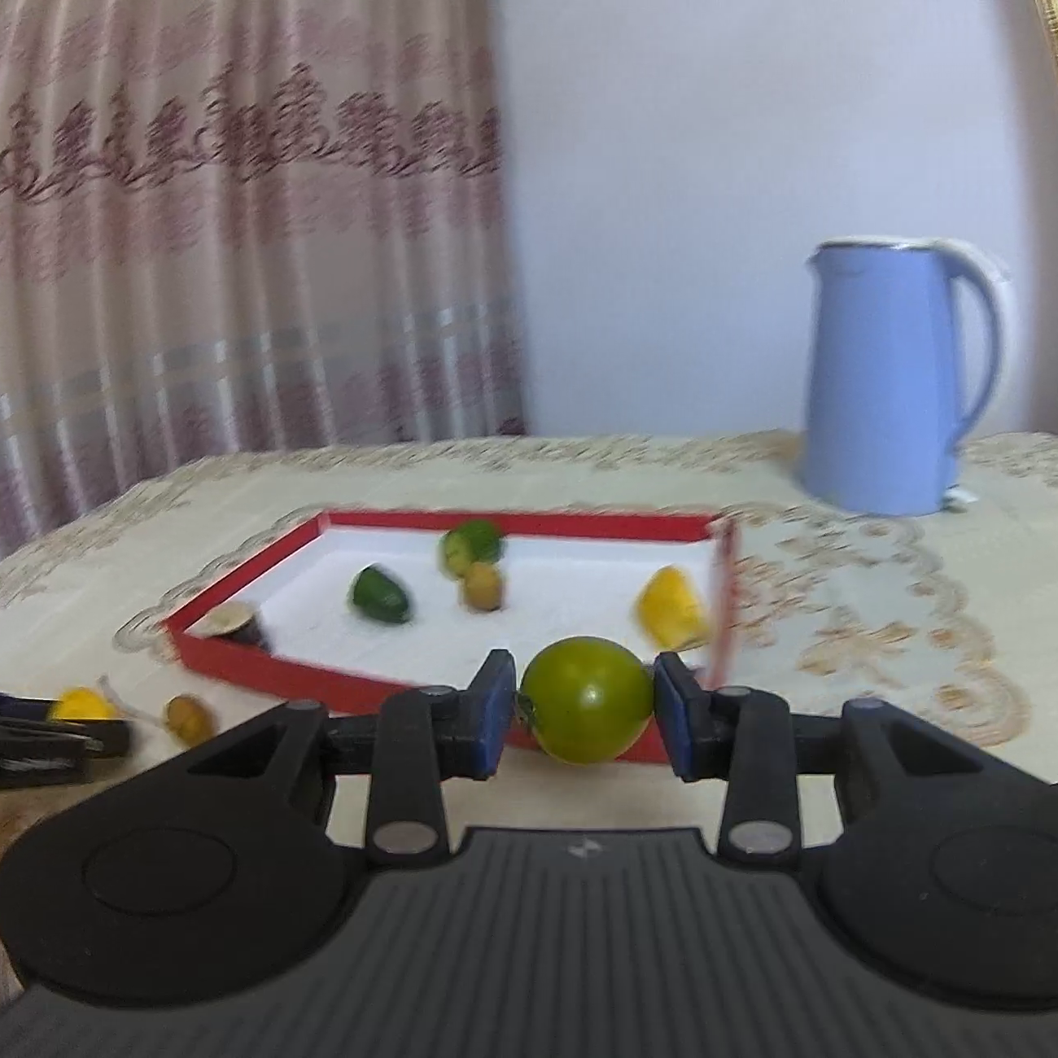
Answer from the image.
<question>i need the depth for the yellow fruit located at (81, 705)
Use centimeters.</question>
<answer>Depth: 21.4 cm.</answer>
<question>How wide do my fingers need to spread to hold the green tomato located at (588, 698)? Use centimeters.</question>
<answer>I'd say 2.9 cm.</answer>
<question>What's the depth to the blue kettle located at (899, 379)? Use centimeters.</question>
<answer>The depth is 43.1 cm.</answer>
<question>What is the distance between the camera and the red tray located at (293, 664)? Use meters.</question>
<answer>Roughly 0.266 m.</answer>
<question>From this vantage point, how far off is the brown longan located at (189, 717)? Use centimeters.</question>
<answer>I'd say 24.4 cm.</answer>
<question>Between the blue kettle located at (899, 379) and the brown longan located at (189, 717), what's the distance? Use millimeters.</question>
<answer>Somewhere around 530 mm.</answer>
